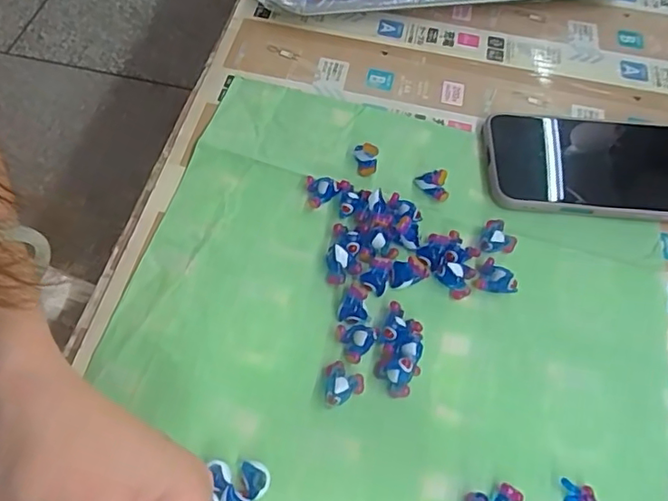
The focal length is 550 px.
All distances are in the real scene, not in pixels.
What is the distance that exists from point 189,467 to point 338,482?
0.11 m

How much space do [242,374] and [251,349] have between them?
0.55 inches

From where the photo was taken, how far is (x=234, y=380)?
11.65 inches

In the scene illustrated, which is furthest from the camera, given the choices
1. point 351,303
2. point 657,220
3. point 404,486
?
point 657,220

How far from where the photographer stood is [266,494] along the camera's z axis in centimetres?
27.4

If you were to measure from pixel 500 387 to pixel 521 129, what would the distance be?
179 millimetres

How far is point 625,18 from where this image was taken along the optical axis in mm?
471

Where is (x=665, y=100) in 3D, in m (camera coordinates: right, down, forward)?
(0.249, -0.115, 0.427)

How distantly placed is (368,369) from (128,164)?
1.14 m

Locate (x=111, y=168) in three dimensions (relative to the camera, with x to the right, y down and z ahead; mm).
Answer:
(-546, -202, 1286)

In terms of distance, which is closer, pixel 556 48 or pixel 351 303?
pixel 351 303

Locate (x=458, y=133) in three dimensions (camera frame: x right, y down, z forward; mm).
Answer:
(87, -84, 392)

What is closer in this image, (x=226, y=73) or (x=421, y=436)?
(x=421, y=436)

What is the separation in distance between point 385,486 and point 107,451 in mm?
150

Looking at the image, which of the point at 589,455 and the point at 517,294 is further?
the point at 517,294

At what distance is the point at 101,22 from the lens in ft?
4.96

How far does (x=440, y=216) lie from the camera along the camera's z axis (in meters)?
0.36

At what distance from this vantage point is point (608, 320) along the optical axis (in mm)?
336

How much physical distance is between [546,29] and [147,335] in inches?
15.60

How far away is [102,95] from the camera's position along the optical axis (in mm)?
1364

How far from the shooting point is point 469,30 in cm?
44.7

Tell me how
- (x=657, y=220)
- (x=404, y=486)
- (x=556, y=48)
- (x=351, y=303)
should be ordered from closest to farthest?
(x=404, y=486) → (x=351, y=303) → (x=657, y=220) → (x=556, y=48)

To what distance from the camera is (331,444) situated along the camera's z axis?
0.946 ft
